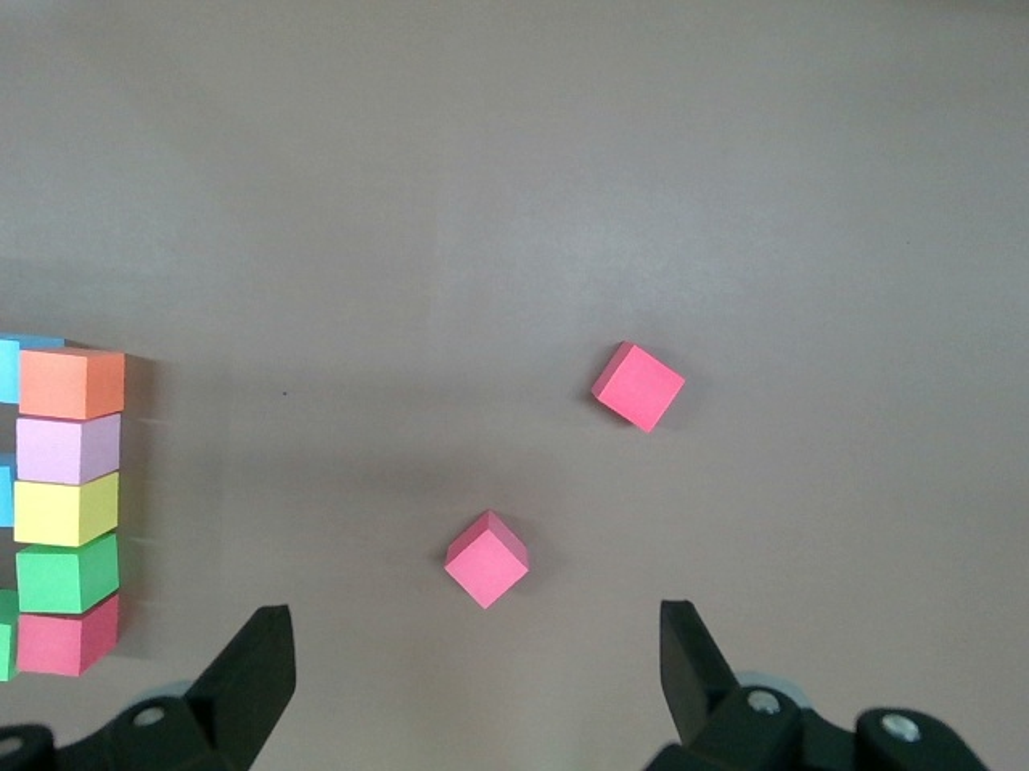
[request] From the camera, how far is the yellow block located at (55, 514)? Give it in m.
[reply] 0.590 m.
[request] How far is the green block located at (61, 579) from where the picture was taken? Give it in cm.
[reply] 60.0 cm.
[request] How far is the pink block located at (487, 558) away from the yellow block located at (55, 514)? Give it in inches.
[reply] 16.4 in.
